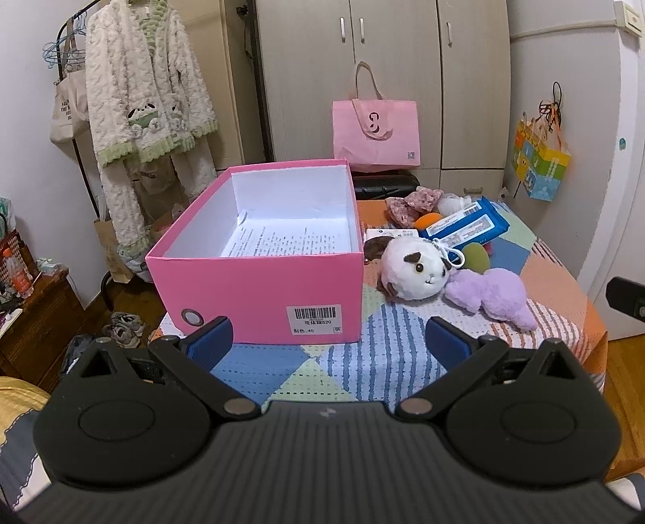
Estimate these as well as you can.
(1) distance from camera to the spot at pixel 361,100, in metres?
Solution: 1.009 m
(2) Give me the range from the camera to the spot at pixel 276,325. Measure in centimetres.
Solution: 28.0 cm
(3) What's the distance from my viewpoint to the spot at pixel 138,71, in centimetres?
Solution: 71.1 cm
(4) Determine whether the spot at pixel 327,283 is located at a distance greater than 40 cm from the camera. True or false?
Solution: False
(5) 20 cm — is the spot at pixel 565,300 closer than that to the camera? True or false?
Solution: False
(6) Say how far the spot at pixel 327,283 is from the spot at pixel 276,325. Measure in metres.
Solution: 0.073 m
